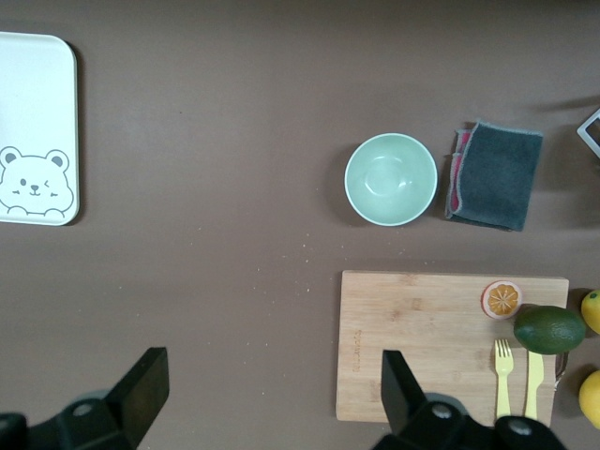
- How far does the camera sit from the surface at column 290, row 210? Measure in cm.
- 53.4 cm
- How far back from the lens is the surface at column 251, row 50? Measure in cm.
- 50.6 cm
- How far into the scene is the surface at column 442, row 142, counting from the camera? Measure in cm.
- 51.4 cm
- What is the depth value of the surface at column 277, row 253? Measure in cm.
- 54.3 cm
- If you stretched a string from the surface at column 290, row 210 straight to the surface at column 277, row 253, how long would it be? Measure in cm.
- 6.8 cm
- What depth would a depth sensor at the camera report for the surface at column 214, row 17? Measure in cm.
- 50.2 cm
